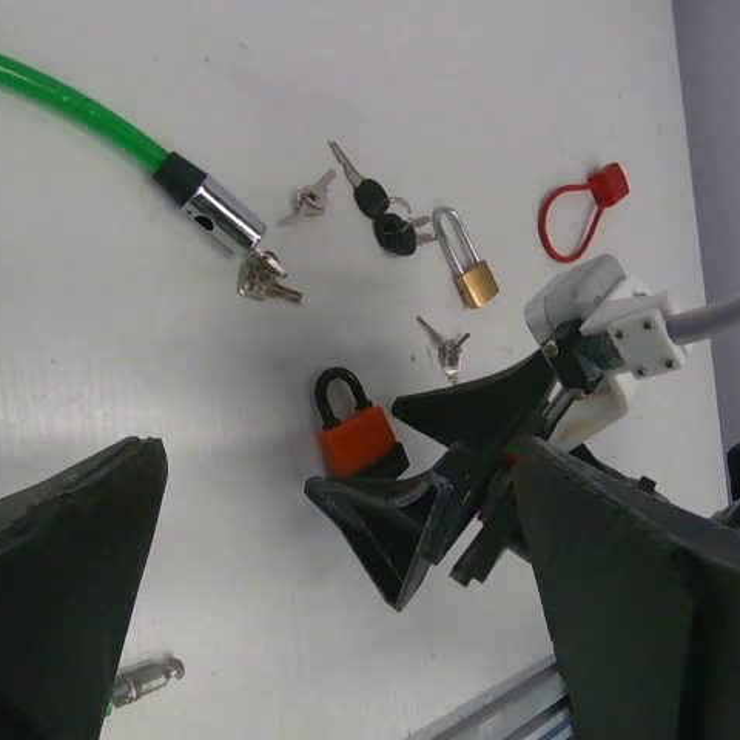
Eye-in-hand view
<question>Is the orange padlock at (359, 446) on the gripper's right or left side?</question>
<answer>right</answer>
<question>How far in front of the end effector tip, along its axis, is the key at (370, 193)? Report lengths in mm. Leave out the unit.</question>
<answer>247</answer>
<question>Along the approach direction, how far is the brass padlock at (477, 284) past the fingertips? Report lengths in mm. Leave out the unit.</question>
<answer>241</answer>
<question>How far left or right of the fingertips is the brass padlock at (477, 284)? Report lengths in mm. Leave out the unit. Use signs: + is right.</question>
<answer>+96</answer>
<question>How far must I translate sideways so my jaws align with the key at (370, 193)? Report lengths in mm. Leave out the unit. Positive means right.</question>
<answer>+19</answer>
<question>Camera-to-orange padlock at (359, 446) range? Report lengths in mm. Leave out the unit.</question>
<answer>338</answer>
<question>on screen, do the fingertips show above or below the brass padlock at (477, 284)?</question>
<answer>below</answer>
